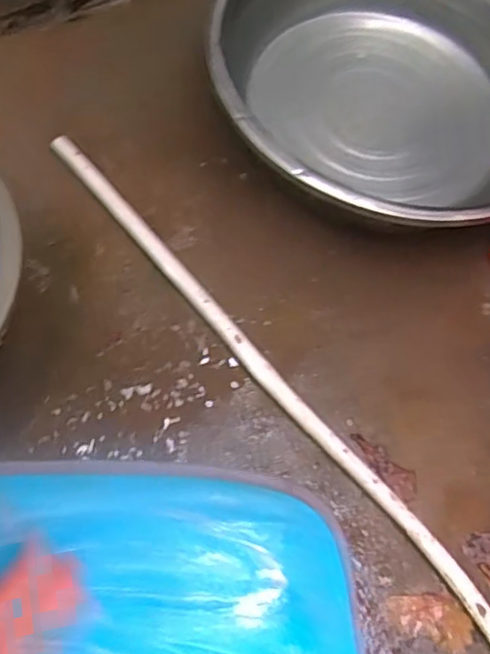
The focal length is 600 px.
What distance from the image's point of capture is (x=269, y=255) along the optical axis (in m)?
1.043

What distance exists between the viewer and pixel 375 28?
1130mm

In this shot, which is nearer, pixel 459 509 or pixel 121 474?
pixel 121 474

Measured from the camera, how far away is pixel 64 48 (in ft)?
3.768

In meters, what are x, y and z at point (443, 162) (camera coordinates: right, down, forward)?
(0.324, -0.275, 1.068)

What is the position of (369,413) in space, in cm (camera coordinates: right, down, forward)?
(18.4, 13.3, 94.8)

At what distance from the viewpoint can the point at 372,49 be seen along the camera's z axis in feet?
3.715

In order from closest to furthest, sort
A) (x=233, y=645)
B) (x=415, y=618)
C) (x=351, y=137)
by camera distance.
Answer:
(x=233, y=645)
(x=415, y=618)
(x=351, y=137)

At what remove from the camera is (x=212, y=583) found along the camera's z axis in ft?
1.267

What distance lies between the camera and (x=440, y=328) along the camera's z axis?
1021 mm

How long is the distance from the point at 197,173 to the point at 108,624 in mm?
864

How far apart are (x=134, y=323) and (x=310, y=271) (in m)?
0.304

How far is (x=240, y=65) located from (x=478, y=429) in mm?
736

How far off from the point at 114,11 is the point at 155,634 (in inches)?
46.34

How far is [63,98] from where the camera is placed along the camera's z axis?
114.3 cm

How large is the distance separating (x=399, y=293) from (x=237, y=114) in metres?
0.390

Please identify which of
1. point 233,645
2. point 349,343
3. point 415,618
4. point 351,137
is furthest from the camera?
point 351,137

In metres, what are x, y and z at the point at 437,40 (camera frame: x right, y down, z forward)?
(0.326, -0.501, 1.114)

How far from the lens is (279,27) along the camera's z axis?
1114mm

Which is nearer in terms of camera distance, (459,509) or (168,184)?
(459,509)

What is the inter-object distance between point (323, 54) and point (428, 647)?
97.0cm

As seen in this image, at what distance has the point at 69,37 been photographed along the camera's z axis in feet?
3.790

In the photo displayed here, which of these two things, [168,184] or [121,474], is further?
[168,184]
